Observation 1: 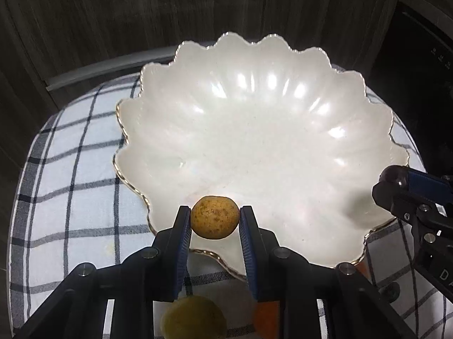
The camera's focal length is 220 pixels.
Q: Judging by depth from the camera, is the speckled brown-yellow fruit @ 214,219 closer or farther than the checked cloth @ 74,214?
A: closer
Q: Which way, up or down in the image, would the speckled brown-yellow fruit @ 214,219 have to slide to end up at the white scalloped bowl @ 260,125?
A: up
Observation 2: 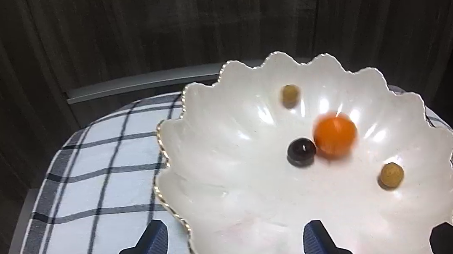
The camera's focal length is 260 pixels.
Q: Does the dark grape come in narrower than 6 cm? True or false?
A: true
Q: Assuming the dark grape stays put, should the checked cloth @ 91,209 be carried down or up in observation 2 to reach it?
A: up
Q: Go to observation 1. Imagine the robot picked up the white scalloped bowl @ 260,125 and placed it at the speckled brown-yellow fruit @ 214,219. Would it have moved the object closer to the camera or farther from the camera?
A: closer
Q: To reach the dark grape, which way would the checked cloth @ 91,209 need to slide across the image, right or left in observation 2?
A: right
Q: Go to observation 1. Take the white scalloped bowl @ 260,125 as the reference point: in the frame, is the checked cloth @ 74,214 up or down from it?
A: down
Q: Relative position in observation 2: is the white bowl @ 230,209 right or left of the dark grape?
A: left
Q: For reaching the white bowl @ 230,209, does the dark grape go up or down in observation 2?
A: down
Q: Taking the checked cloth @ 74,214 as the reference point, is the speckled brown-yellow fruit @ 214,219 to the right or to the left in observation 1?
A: right
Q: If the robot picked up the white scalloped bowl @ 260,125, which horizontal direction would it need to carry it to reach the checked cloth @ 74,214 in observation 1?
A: left
